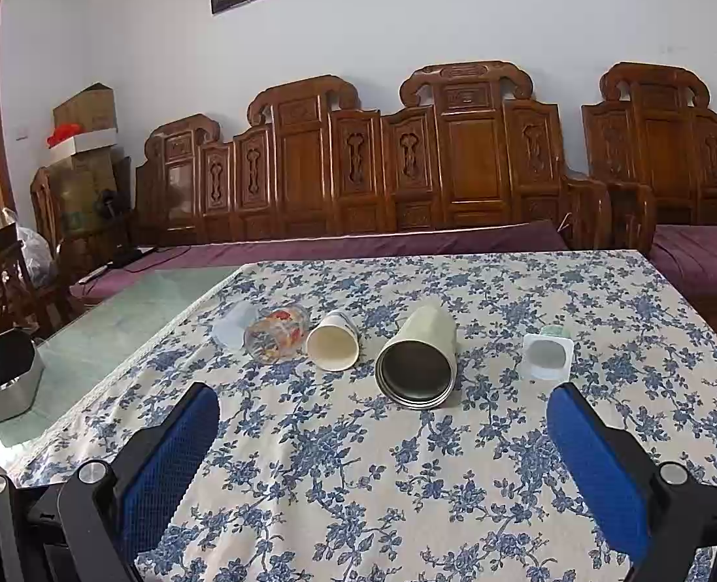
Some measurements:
depth from camera for the tumbler at [419, 358]
(Use unknown if it's out of view.) 18.3 inches
depth of the paper cup at [334, 341]
(Use unknown if it's out of view.) 21.6 inches
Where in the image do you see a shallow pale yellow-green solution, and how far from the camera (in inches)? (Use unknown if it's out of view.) unknown
